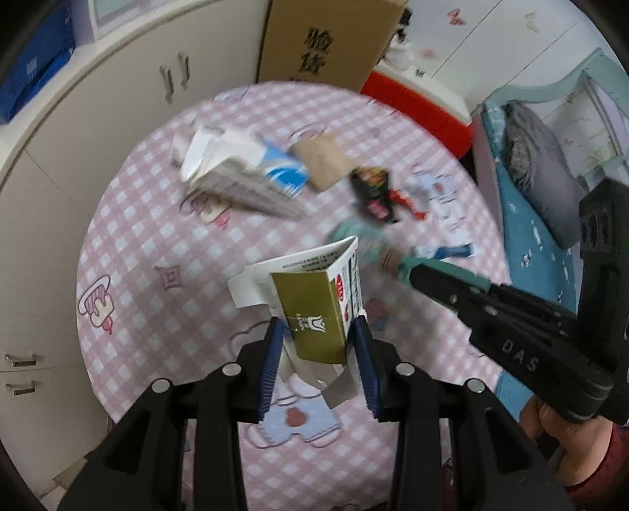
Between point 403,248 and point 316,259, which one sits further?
point 403,248

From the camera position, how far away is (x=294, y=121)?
0.870 ft

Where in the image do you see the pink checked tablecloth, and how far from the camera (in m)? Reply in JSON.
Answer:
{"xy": [157, 236], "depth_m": 0.191}

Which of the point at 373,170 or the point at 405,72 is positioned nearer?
the point at 373,170

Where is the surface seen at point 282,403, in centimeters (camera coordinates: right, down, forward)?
(-2.9, 12.3, 18.5)

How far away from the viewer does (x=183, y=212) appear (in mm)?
204

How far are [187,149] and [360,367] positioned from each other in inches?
6.76

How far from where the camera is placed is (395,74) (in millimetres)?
950

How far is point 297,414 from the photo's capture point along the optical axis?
0.606ft

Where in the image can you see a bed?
(524,226)

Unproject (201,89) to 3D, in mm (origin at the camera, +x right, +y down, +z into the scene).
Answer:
(-358, -541, 544)

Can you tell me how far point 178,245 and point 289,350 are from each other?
0.14 m

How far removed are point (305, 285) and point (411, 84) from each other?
141.5 cm

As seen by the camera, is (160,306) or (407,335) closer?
(160,306)

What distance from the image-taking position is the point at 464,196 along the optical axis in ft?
1.03

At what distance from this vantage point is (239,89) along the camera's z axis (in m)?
0.26

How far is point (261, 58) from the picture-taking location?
2.493ft

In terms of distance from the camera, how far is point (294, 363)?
0.14m

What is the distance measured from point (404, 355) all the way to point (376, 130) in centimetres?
29.2
